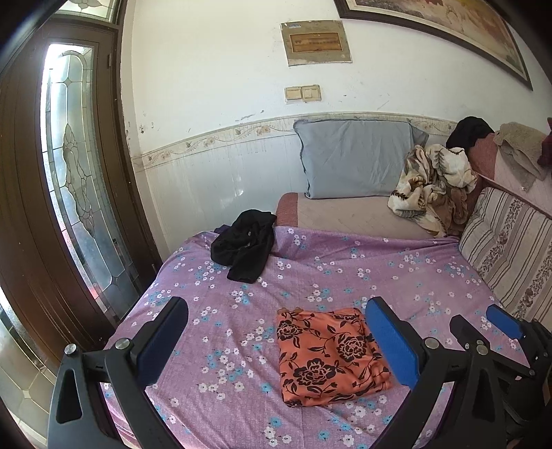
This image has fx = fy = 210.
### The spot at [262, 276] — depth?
78.4 cm.

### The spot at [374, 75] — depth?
75.3 cm.

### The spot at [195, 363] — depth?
45.3 cm.

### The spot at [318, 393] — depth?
31.0 cm.

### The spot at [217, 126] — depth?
97.9 cm.

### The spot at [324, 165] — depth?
88.3 cm.

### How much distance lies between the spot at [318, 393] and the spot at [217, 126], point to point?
116.5 cm.

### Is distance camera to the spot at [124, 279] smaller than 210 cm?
Yes.

